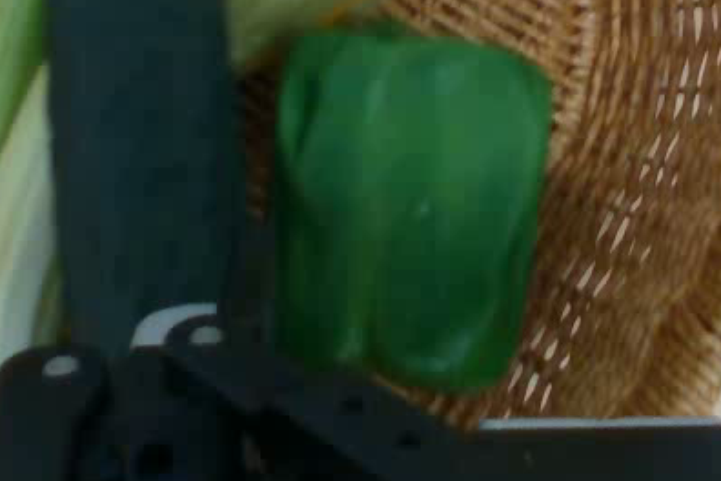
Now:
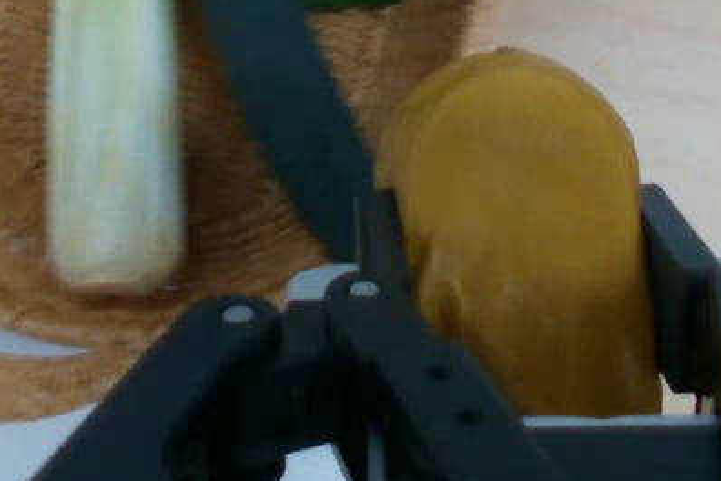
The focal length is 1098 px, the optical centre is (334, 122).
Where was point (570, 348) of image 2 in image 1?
out of view
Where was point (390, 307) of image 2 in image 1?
on the gripper
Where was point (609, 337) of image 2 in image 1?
out of view
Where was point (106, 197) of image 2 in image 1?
out of view
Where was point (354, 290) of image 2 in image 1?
on the gripper
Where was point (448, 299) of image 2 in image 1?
out of view
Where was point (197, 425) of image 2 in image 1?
on the gripper
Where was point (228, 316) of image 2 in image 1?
on the gripper
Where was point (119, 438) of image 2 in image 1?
on the gripper
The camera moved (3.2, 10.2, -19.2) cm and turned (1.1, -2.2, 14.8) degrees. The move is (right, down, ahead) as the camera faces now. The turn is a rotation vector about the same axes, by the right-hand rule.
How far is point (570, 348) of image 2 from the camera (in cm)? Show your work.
In image 1: out of view, so can't triangulate
Estimated depth ≈ 16.2 cm
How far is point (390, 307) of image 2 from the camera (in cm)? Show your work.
In image 1: it moves with the camera, so can't triangulate
Estimated depth ≈ 13.7 cm
